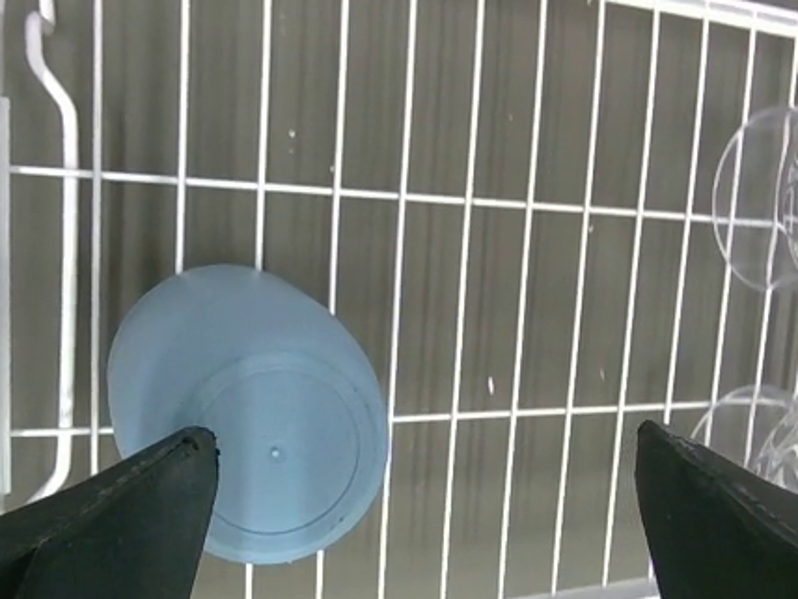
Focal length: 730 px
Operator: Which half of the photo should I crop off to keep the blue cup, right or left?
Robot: right
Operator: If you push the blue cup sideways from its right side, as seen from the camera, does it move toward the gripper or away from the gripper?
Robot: away from the gripper
